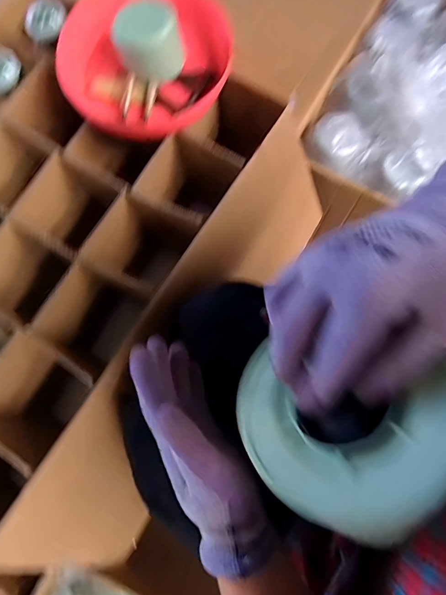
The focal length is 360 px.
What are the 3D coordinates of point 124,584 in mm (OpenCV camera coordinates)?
(-130, 377, 452)

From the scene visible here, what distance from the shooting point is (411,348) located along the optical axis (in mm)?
191

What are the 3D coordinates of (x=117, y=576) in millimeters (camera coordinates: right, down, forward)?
(-140, 371, 459)

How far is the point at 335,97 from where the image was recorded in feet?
2.557

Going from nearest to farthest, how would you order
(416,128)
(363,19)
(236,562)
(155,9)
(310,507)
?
(310,507), (236,562), (155,9), (416,128), (363,19)

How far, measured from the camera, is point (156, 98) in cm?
52.6

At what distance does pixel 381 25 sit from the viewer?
77.8 cm

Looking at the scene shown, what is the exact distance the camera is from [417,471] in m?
0.187

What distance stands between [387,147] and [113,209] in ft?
1.739

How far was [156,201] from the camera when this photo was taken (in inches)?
19.17

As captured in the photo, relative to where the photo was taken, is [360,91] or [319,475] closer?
[319,475]

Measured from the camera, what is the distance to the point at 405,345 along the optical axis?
0.627 feet

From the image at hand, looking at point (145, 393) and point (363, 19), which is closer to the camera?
point (145, 393)

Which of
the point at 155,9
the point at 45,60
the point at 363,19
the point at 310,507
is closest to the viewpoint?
the point at 310,507

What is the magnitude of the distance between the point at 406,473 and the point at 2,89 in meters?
0.698

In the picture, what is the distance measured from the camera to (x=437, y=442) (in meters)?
0.189

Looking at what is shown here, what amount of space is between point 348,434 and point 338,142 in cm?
61.8

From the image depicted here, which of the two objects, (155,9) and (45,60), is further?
(45,60)

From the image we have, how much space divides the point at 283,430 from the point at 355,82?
780 millimetres

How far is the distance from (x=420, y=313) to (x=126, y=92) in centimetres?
51.0

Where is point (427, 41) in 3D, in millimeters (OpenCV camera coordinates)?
(444, -551, 827)

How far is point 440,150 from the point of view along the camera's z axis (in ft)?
2.184

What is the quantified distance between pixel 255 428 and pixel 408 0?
1.045 m
